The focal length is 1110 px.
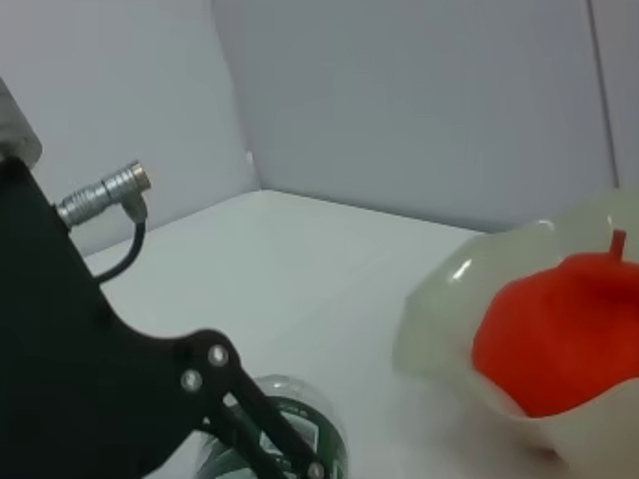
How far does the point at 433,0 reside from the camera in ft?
2.275

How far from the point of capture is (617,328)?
0.447m

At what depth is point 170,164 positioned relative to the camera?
0.929 m

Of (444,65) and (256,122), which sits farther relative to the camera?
(256,122)

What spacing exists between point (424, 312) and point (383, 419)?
0.187ft

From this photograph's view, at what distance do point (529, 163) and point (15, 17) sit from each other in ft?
1.347

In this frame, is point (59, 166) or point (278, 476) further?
point (59, 166)

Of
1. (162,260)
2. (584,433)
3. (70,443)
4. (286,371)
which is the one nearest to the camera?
(70,443)

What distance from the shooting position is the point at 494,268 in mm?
535

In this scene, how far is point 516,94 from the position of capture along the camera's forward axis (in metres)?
0.664

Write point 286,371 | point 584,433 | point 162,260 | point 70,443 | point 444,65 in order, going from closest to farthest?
1. point 70,443
2. point 584,433
3. point 286,371
4. point 444,65
5. point 162,260

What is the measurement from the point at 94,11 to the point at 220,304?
0.291 metres

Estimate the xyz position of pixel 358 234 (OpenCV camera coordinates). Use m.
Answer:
(0.027, -0.003, 0.789)

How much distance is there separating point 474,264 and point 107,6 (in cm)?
46.2

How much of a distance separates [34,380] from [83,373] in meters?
0.012

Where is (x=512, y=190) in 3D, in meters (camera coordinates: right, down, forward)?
(0.118, -0.030, 0.698)

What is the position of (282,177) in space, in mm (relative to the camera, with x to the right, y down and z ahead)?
(-31, -52, 934)

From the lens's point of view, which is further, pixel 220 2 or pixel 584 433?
pixel 220 2

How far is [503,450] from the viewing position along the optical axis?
0.473m

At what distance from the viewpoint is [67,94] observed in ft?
2.864

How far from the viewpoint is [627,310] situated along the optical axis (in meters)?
0.451

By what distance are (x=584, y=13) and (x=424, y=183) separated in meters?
0.199

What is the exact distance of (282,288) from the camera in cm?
72.3
